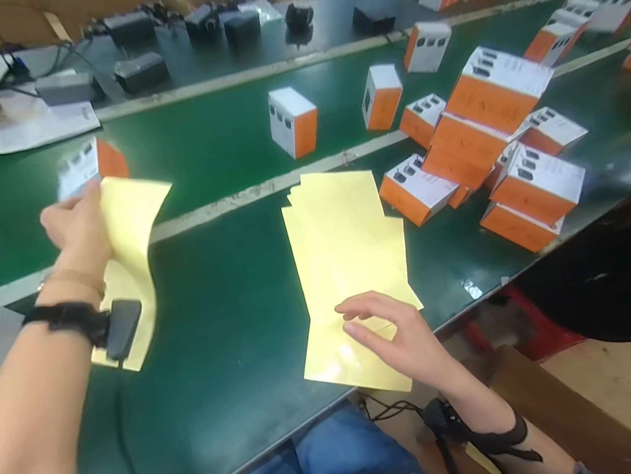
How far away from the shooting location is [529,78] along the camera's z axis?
0.408m

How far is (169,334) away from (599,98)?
50.45 inches

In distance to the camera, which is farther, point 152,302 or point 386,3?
point 386,3

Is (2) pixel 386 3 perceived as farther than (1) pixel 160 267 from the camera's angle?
Yes

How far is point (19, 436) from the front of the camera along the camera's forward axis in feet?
0.782

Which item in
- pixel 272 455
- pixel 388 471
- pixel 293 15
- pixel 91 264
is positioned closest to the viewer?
pixel 91 264

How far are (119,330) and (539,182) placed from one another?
65.8 centimetres

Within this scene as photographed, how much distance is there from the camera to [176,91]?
0.787 m

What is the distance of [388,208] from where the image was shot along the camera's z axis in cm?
60.2

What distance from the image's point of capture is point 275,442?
38.3 cm

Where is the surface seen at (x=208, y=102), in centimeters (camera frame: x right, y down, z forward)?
(-36.9, -45.9, 97.6)

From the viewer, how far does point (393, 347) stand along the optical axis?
1.089 feet

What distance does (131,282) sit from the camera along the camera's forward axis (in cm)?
44.6

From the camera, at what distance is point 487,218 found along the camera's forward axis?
58.1 centimetres

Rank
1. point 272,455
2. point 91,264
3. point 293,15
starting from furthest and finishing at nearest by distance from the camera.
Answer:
point 293,15
point 272,455
point 91,264

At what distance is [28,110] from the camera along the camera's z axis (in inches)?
28.48

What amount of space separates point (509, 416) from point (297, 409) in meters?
0.268

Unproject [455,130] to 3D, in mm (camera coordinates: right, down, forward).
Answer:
(230, -175, 472)

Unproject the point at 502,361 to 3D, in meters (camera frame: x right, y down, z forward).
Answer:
(0.571, 0.380, 0.871)

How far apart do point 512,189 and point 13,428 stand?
2.285 feet

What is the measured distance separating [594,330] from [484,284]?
68.8cm

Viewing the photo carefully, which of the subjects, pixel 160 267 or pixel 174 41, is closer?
pixel 160 267

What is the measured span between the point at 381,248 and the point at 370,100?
1.243 feet
